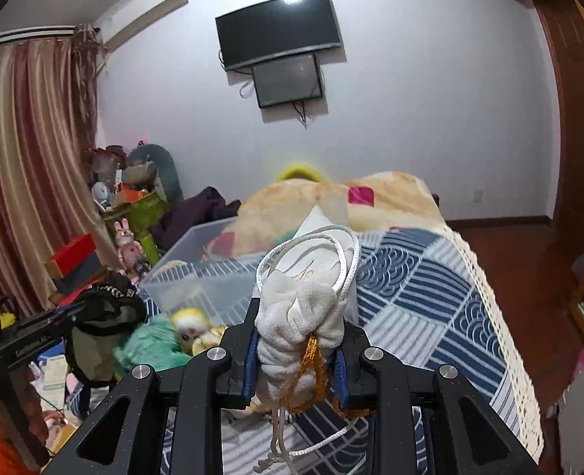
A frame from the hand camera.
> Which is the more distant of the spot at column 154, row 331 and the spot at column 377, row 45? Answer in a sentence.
In this photo, of the spot at column 154, row 331 and the spot at column 377, row 45, the more distant one is the spot at column 377, row 45.
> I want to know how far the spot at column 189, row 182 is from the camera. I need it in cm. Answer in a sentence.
The spot at column 189, row 182 has a depth from the camera of 177.3 cm.
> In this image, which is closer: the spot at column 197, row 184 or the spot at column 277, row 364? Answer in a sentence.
Looking at the spot at column 197, row 184 and the spot at column 277, row 364, what sits nearer the lens is the spot at column 277, row 364.
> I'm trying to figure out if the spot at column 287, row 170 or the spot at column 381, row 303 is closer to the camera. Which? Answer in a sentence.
The spot at column 287, row 170 and the spot at column 381, row 303 differ in depth, and the closer of them is the spot at column 381, row 303.
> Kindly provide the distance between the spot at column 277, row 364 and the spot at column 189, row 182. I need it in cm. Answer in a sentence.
Going straight from the spot at column 277, row 364 to the spot at column 189, row 182 covers 192.4 cm.
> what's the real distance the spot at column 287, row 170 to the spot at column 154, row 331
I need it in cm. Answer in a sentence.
The spot at column 287, row 170 and the spot at column 154, row 331 sit about 151.1 cm from each other.
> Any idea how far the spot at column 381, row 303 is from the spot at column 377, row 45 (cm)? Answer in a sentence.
The spot at column 377, row 45 lies at a distance from the spot at column 381, row 303 of about 158.5 cm.
